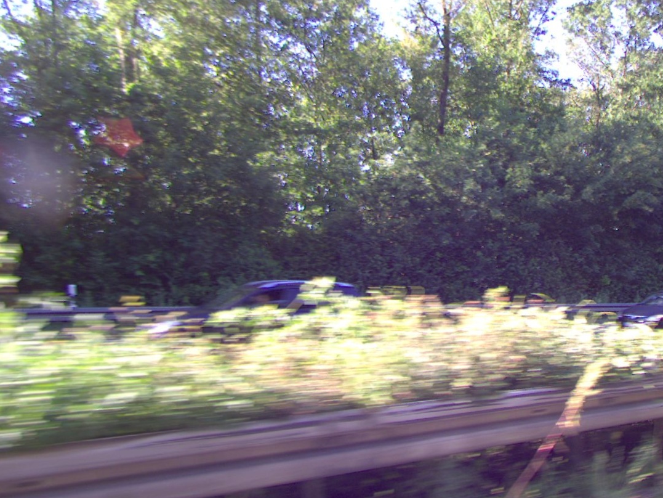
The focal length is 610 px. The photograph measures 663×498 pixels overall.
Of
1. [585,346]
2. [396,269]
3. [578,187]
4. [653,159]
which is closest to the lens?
[585,346]

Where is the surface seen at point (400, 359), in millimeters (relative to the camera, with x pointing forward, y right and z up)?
(3294, 382, -583)

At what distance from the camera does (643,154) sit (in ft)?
82.5

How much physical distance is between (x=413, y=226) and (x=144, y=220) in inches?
377

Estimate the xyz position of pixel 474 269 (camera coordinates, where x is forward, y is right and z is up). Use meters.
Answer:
(23.90, 5.79, -0.76)

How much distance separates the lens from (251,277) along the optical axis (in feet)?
68.2

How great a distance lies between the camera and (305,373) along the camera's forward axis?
383 centimetres

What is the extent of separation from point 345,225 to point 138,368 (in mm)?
19494

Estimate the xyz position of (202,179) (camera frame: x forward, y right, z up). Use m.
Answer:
(20.35, -3.98, 2.11)

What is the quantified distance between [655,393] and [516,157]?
23.1 metres

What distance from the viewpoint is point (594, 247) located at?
2664cm

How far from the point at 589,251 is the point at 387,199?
388 inches

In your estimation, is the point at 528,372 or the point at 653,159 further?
the point at 653,159

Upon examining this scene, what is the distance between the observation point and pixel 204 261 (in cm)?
2039

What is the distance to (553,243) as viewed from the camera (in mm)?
25557

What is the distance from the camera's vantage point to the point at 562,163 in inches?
973

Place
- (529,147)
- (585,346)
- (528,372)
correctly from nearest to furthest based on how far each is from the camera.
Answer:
(528,372) < (585,346) < (529,147)

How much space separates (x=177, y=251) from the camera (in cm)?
2027

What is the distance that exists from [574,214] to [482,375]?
23.8 m

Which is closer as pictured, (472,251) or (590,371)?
(590,371)

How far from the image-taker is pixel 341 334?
16.5ft

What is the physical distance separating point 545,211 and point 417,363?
23525 millimetres

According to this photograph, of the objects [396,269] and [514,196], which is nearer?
[396,269]
